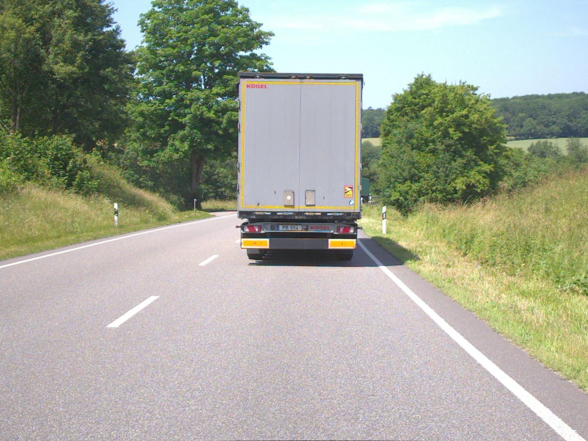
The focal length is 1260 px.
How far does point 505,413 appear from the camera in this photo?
883cm

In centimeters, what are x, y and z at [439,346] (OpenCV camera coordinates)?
(147, 126, 1268)

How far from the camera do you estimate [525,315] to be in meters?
15.2

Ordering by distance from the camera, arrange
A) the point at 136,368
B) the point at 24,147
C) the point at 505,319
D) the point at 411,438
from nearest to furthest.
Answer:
the point at 411,438, the point at 136,368, the point at 505,319, the point at 24,147

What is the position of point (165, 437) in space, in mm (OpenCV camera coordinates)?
(-801, 1339, 7856)

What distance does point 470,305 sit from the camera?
1698 cm

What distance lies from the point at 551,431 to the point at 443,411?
3.43 ft

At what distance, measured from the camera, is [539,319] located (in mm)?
14511

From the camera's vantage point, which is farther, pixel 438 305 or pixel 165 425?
pixel 438 305

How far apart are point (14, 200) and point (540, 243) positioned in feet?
76.2

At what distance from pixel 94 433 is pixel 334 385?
8.73 ft

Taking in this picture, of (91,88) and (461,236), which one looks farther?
(91,88)

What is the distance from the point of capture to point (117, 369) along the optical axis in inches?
425

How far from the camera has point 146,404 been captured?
909 centimetres

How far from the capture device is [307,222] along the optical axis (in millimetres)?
28440

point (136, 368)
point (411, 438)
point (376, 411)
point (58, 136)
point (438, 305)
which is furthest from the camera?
point (58, 136)

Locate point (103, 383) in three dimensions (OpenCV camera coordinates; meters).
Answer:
(-1.52, 1.29, 10.06)

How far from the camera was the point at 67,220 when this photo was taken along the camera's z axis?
42.8 meters

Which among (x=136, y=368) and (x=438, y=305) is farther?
(x=438, y=305)

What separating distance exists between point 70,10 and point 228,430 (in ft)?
199

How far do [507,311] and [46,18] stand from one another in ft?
177

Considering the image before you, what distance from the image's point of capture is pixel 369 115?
24.9 metres

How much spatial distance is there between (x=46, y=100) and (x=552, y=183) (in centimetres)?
3284
